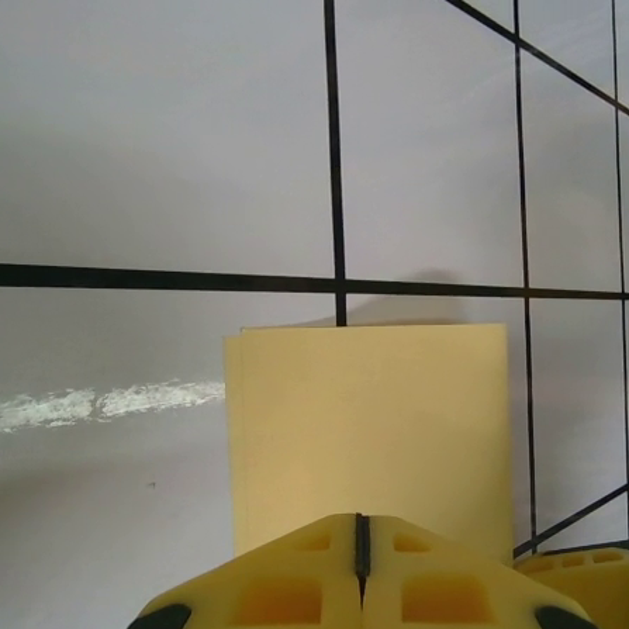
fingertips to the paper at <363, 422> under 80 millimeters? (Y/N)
Y
